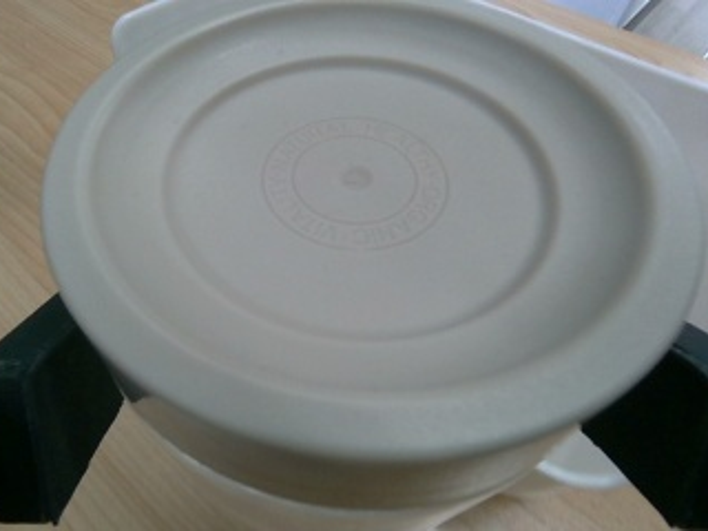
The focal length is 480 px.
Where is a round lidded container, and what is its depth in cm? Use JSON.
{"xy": [366, 242], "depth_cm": 7.0}
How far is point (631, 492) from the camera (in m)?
0.174
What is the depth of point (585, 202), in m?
0.070
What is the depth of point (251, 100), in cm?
8.3
